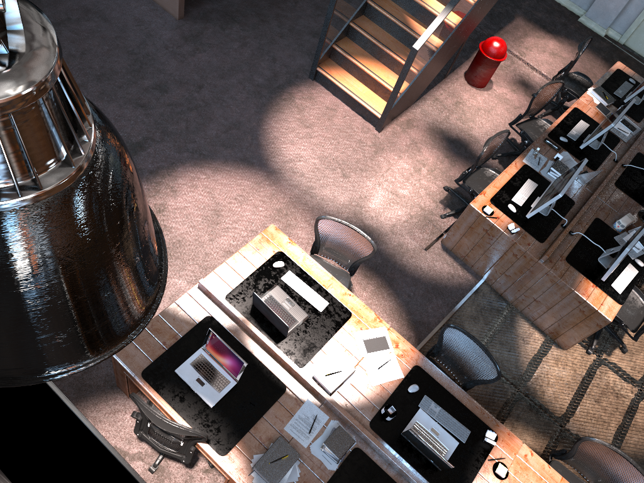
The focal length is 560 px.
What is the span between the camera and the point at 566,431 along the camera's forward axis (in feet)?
17.7

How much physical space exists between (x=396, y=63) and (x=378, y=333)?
3772 mm

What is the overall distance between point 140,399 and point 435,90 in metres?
5.84

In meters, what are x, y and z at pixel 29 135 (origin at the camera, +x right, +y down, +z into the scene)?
(-0.33, -0.12, 0.63)

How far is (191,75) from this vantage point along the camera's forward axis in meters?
6.76

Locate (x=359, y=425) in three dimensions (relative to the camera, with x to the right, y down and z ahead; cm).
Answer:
(27, 135, 408)

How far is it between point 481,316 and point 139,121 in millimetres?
4265

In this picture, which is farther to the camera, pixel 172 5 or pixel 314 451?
pixel 172 5

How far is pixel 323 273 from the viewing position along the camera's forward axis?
4.82 metres

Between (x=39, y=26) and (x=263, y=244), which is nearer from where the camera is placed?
(x=39, y=26)

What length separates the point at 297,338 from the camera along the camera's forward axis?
443 centimetres

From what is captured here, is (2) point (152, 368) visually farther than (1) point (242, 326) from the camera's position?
No

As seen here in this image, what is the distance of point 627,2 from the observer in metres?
9.18

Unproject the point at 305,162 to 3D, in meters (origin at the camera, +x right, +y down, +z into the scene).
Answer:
(-0.18, -0.91, 6.43)

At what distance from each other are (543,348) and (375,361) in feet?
7.73

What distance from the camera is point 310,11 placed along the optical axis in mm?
8016

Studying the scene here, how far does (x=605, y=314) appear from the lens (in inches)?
210

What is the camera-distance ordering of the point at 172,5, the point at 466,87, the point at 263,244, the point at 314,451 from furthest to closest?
1. the point at 466,87
2. the point at 172,5
3. the point at 263,244
4. the point at 314,451

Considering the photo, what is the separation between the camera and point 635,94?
706 cm

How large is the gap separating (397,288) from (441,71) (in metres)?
3.79

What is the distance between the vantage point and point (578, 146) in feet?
21.7

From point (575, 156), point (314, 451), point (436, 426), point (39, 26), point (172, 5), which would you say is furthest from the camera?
point (172, 5)

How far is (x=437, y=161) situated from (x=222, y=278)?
3546 millimetres
